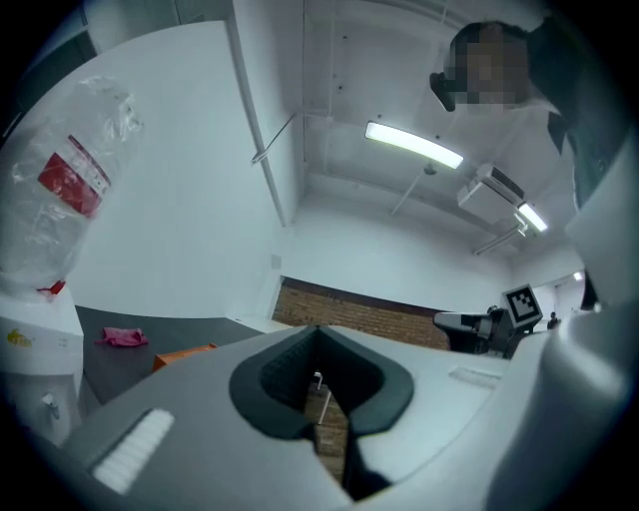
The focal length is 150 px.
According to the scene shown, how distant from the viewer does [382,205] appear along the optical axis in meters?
2.359

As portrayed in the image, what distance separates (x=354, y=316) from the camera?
1888 millimetres

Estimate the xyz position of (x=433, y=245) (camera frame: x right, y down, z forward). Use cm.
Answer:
(196.6, -13.0, 215.3)

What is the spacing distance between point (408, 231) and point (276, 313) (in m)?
2.369

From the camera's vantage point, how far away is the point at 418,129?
131.5cm

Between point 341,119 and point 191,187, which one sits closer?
point 191,187

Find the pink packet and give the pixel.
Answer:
(124, 336)

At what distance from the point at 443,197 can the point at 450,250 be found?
36.44 inches

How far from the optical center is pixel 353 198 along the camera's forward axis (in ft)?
7.873

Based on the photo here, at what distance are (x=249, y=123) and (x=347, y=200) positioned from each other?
189.4 centimetres

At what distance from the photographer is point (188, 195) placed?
0.586 m

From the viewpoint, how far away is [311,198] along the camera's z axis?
240.0 cm

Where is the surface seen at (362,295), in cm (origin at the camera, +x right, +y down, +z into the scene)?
(64.5, 59.1, 197.9)

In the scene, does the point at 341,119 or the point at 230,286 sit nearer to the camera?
the point at 230,286

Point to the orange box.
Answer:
(180, 354)

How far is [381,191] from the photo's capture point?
2.122m

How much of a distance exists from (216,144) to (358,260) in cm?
193.5

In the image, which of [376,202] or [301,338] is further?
[376,202]

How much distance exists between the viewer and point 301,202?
7.726ft
